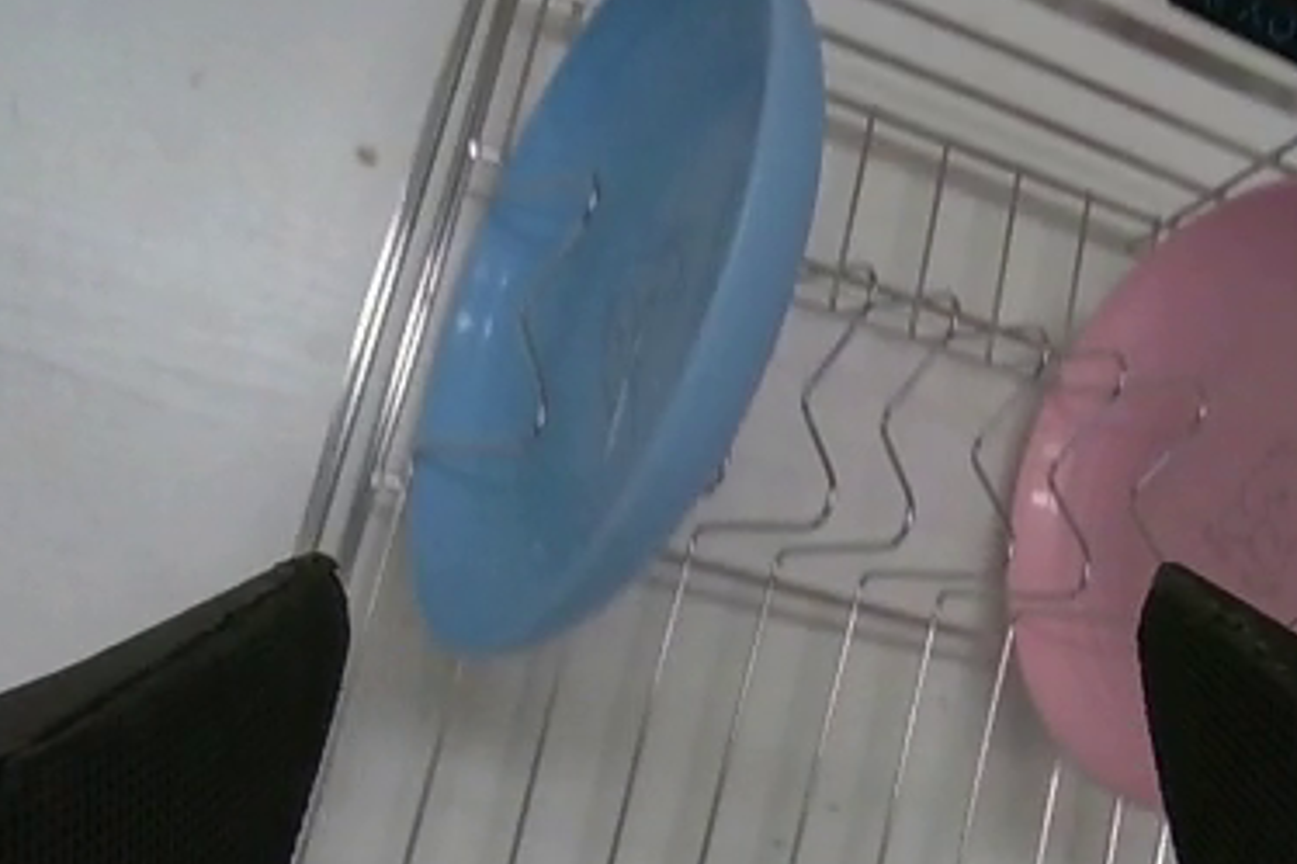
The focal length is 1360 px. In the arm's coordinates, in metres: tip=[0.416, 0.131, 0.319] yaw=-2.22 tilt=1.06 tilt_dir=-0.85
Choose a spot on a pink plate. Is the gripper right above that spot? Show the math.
Pink plate: pixel (1291, 414)
Spot straight below the gripper: (519, 614)
Gap right in the picture ≈ 0.241 m
Gap up in the picture ≈ 0.065 m
Picture right, in the arm's axes = (cos(yaw), sin(yaw)) = (cos(-2.22), sin(-2.22)) = (-0.605, -0.797)
Picture up, in the arm's axes = (-sin(yaw), cos(yaw)) = (0.797, -0.605)
Move = gap right × picture right + gap up × picture up = 0.241 × (-0.605, -0.797) + 0.065 × (0.797, -0.605) = (-0.094, -0.231) m
New position = tip + move = (0.416, 0.131) + (-0.094, -0.231) = (0.322, -0.100) m
Length of the move = √((-0.094)² + (-0.231)²) = 0.249 m
Lined up (within 0.02 m)? 0.249 ≥ 0.02, so no
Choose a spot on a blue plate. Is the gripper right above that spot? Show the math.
Blue plate: pixel (636, 251)
Spot straight below the gripper: (519, 614)
Gap right in the picture ≈ 0.032 m
Gap up in the picture ≈ 0.095 m
Picture right, in the arm's axes = (cos(yaw), sin(yaw)) = (cos(-2.22), sin(-2.22)) = (-0.605, -0.797)
Picture up, in the arm's axes = (-sin(yaw), cos(yaw)) = (0.797, -0.605)
Move = gap right × picture right + gap up × picture up = 0.032 × (-0.605, -0.797) + 0.095 × (0.797, -0.605) = (0.056, -0.083) m
New position = tip + move = (0.416, 0.131) + (0.056, -0.083) = (0.472, 0.048) m
Length of the move = √(0.056² + (-0.083)²) = 0.100 m
Lined up (within 0.02 m)? 0.100 ≥ 0.02, so no
